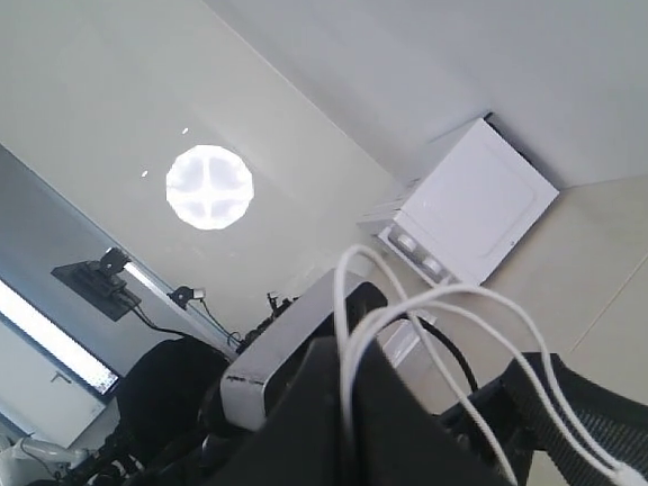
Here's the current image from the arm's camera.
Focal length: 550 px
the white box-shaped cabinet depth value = 124 centimeters
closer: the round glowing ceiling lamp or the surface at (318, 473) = the surface at (318, 473)
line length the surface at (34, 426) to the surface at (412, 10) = 364 centimeters
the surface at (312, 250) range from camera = 224 centimeters
